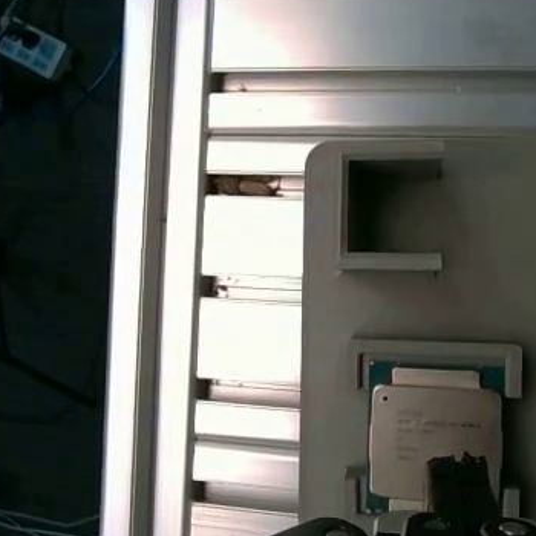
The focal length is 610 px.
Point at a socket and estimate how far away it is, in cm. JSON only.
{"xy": [45, 55], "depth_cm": 124.0}
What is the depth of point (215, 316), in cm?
23.6
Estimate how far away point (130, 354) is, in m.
0.235
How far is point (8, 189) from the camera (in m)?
1.256
